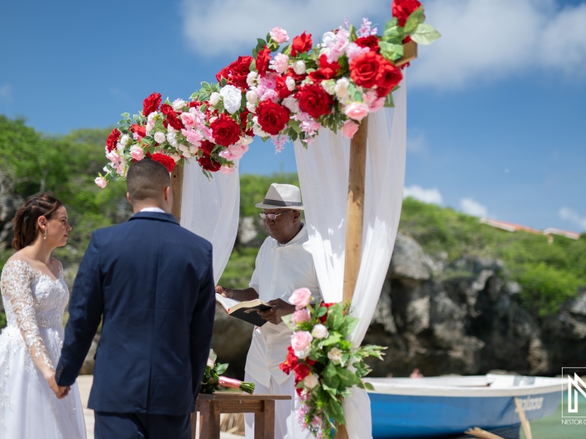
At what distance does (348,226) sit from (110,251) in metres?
1.52

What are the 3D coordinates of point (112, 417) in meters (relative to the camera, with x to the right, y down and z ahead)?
(-0.71, 0.78, 2.59)

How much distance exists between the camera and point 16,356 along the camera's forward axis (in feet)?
12.1

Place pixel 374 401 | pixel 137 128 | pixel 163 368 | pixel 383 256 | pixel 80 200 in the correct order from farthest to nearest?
pixel 80 200 → pixel 374 401 → pixel 137 128 → pixel 383 256 → pixel 163 368

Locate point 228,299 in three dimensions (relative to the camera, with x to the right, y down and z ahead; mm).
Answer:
(-421, 525, 4313)

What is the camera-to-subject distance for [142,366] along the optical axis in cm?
256

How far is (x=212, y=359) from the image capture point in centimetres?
440

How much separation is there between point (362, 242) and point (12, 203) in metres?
15.4

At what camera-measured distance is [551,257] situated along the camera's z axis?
25888mm

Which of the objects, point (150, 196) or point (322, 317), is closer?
point (150, 196)

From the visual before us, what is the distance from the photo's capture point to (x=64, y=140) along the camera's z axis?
19806mm

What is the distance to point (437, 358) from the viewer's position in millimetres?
20231

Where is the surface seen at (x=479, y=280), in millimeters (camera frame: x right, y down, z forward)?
(6164, 2009, 21681)

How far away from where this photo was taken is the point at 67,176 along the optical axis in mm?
18397

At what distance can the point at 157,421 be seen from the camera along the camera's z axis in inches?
102

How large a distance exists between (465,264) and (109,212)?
11493 millimetres

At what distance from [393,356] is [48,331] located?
56.2 ft

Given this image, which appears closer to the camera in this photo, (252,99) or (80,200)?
(252,99)

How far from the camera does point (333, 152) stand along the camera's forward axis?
4.00 metres

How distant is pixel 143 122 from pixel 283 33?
5.94ft

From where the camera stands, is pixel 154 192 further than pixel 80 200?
No

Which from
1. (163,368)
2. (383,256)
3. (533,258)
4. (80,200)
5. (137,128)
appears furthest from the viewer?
(533,258)

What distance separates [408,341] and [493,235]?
286 inches
